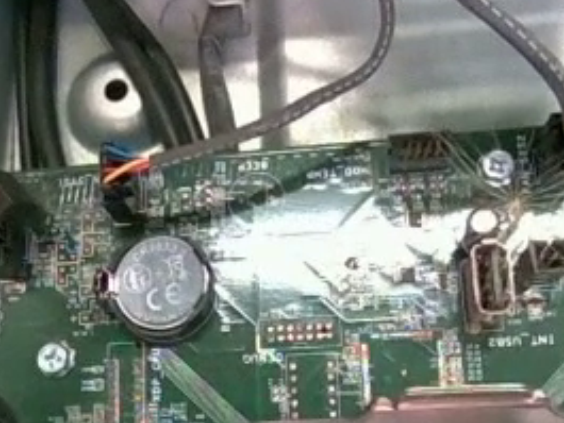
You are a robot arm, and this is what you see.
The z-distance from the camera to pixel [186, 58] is 21 centimetres.
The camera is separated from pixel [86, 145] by 20 centimetres.
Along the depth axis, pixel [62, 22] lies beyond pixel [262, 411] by 4 centimetres.
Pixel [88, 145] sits 20 centimetres from the camera.
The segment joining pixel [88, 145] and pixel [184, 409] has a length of 7 centimetres.
